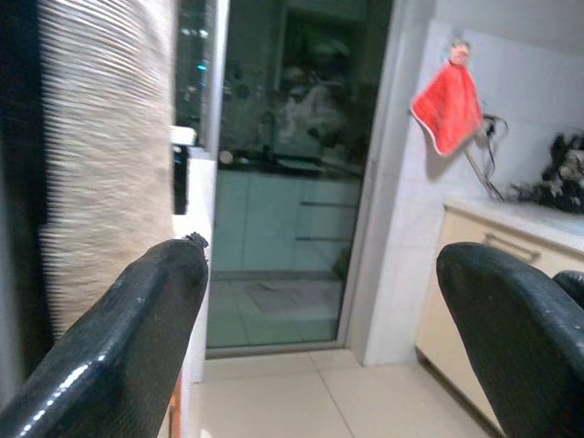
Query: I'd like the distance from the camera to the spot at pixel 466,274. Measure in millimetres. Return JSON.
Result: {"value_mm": 86}
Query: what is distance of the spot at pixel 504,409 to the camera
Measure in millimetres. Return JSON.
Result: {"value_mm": 75}
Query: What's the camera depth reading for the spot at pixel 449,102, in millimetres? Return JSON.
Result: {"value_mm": 1043}
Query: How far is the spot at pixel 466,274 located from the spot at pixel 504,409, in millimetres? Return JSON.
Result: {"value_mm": 28}
